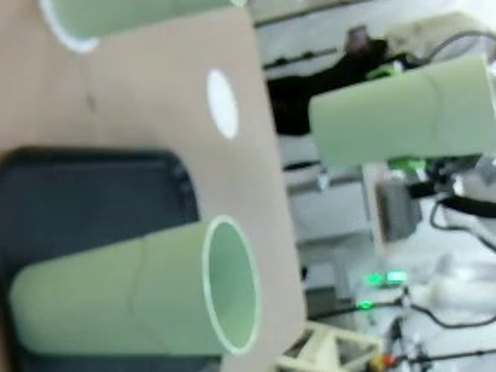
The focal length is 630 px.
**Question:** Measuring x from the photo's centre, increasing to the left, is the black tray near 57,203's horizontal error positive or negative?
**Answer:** Positive.

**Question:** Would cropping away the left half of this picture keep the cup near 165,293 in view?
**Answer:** No.

